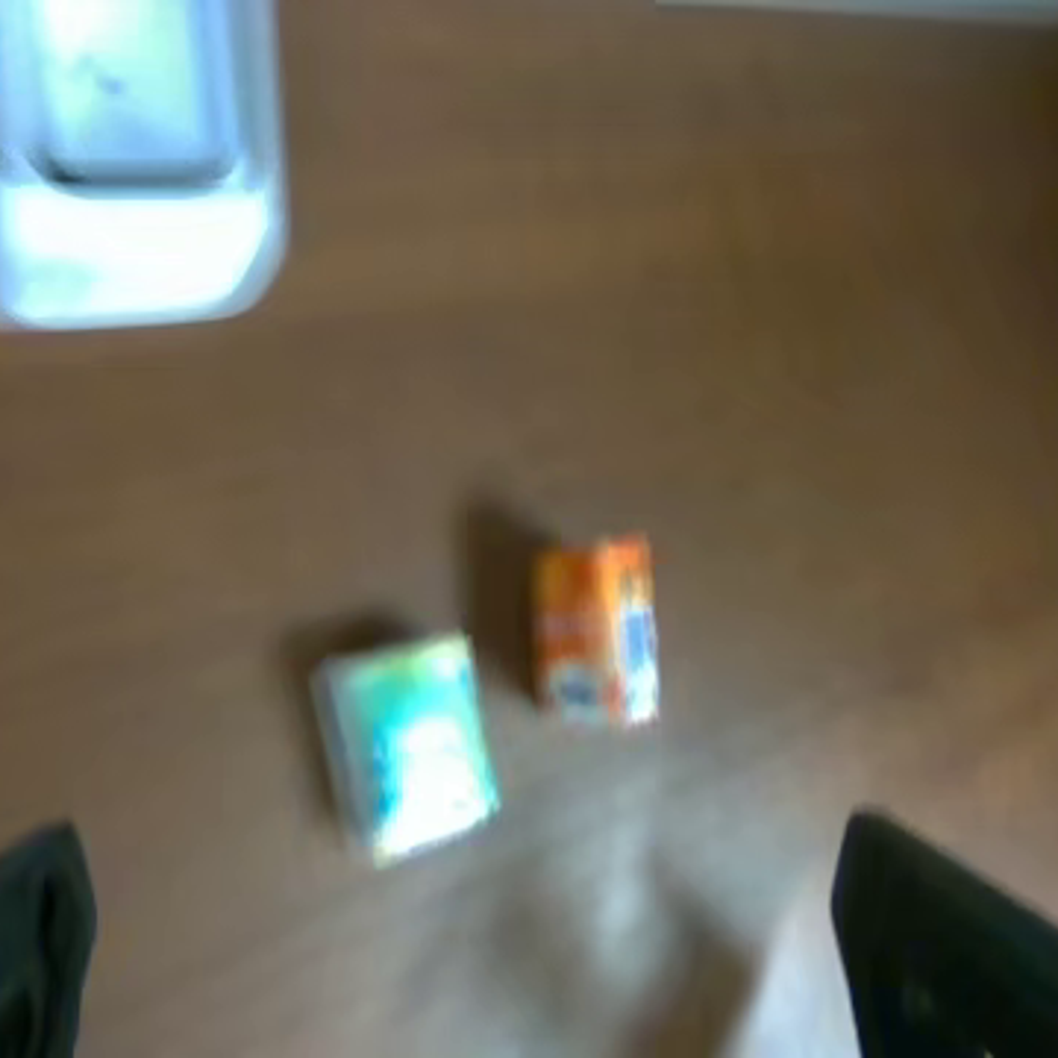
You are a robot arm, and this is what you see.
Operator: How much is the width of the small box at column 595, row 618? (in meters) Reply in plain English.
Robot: The real width of the small box at column 595, row 618 is roughly 0.053 m.
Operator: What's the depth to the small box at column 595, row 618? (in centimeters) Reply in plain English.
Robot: Along the camera's viewing axis, the small box at column 595, row 618 is 39.6 cm out.
